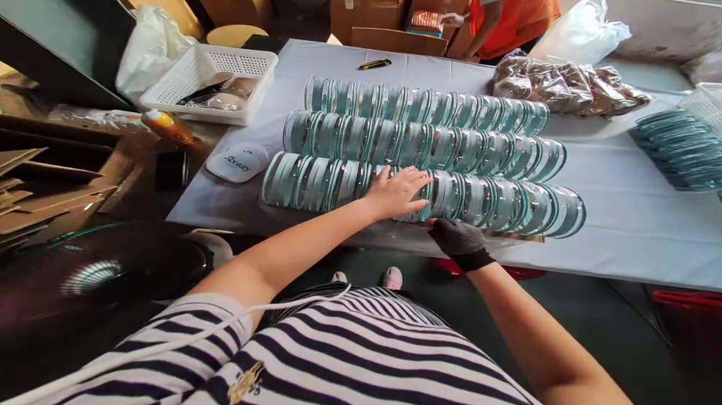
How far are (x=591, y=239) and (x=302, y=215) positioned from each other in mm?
985

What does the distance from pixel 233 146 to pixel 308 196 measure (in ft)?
1.621

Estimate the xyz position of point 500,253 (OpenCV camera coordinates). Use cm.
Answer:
(40.9, 19.3, 69.2)

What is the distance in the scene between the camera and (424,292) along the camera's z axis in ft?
5.474

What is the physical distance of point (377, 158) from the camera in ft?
1.700

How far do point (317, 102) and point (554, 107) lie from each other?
3.089ft

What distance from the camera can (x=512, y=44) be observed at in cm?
108.2

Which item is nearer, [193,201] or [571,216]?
[571,216]

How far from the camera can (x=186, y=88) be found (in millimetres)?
776

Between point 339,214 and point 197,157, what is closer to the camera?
point 339,214

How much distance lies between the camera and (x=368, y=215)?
39.0 centimetres

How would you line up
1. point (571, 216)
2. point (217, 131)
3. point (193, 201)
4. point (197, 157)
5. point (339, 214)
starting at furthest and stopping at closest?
point (217, 131)
point (197, 157)
point (193, 201)
point (571, 216)
point (339, 214)

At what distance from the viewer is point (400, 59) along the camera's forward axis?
95.8cm

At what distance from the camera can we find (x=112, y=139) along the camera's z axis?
0.701 m

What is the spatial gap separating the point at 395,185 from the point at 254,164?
0.513 meters

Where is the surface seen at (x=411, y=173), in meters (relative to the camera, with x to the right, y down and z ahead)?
(0.102, -0.080, 0.457)

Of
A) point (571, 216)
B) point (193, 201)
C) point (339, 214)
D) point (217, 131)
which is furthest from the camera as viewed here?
point (217, 131)

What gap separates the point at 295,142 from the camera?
0.523 meters

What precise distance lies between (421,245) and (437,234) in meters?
0.148

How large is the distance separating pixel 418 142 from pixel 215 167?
0.625 m

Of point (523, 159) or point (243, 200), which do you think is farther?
point (243, 200)

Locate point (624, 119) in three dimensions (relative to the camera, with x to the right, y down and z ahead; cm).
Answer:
(115.5, -47.7, 90.9)

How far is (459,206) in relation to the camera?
18.47 inches
